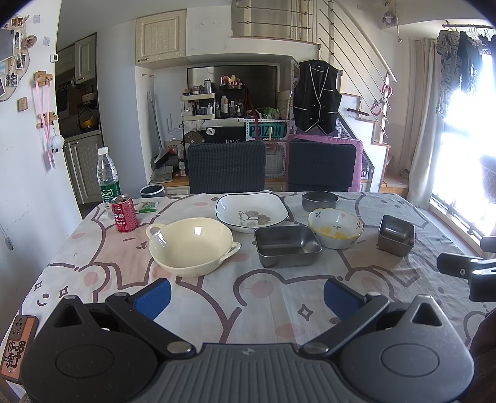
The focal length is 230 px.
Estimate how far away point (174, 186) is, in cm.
222.2
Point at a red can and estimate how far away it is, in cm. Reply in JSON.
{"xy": [123, 207], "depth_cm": 55.3}
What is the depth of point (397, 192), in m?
2.449
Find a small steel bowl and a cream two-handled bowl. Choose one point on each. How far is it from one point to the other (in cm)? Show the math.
Small steel bowl: pixel (319, 199), depth ≈ 70.6 cm
Cream two-handled bowl: pixel (190, 246), depth ≈ 50.3 cm
Gap in the image plane ≈ 37.8 cm
Depth gap = 70.6 − 50.3 = 20.3 cm
Total distance = √(gap in the image plane² + depth gap²) = √(37.8² + 20.3²) = 42.9 cm
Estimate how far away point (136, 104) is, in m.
1.762
